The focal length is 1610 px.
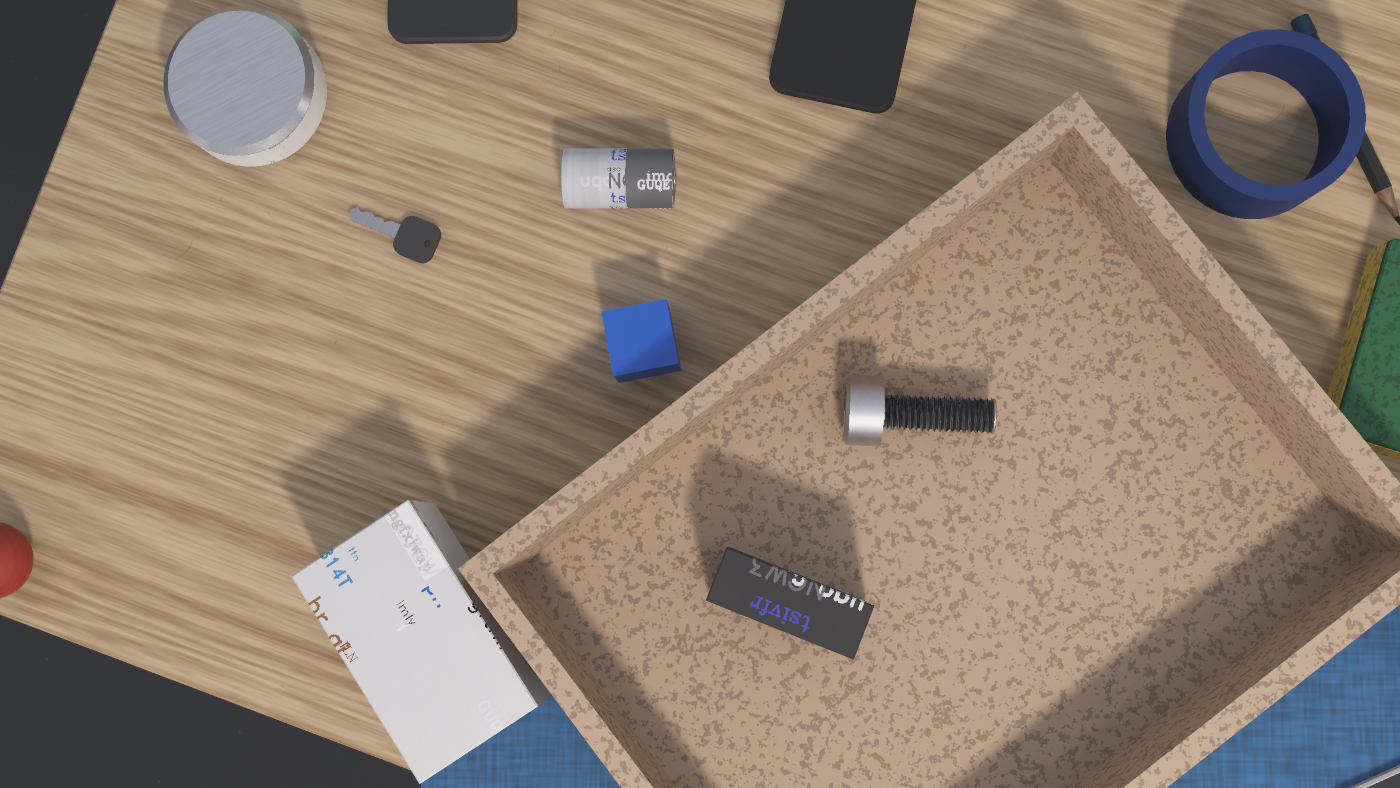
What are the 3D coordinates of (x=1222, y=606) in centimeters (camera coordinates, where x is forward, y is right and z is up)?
(86.9, 28.3, -11.5)

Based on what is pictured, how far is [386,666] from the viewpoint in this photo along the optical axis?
0.819 meters

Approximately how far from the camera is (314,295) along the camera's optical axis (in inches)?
35.88

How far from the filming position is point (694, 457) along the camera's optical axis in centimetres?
88.8

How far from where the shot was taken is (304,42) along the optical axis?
0.893 meters

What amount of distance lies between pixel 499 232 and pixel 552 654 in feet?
0.813

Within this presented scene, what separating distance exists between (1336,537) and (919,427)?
0.768 ft

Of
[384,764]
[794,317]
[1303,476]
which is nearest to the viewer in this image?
[794,317]

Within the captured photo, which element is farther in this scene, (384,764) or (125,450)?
(384,764)

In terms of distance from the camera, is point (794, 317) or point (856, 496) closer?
point (794, 317)

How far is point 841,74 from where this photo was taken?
90.3 centimetres

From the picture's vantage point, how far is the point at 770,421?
2.915 ft

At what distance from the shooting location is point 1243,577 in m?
0.870

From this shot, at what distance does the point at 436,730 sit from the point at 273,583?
5.82 inches

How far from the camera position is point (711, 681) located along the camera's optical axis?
876 mm

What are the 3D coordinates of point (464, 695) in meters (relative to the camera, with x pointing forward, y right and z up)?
(0.816, -0.119, -0.153)

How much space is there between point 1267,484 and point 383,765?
93.0 cm
